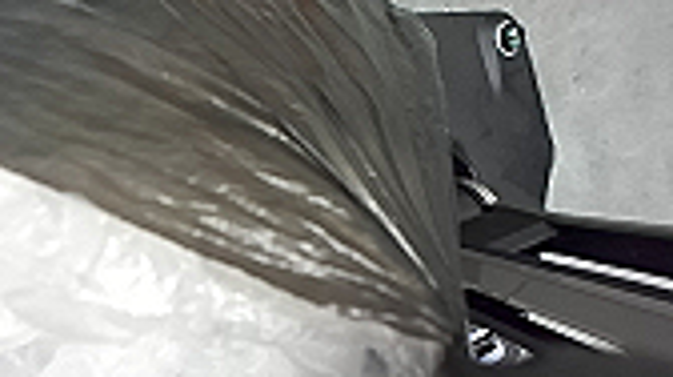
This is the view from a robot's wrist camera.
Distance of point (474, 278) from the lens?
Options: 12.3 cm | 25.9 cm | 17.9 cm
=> 25.9 cm
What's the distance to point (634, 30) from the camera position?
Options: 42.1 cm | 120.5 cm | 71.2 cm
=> 120.5 cm
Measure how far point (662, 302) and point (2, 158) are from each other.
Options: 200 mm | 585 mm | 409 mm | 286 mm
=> 286 mm
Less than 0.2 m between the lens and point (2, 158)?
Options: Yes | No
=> Yes
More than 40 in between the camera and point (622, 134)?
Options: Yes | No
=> Yes
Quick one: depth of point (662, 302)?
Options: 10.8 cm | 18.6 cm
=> 18.6 cm
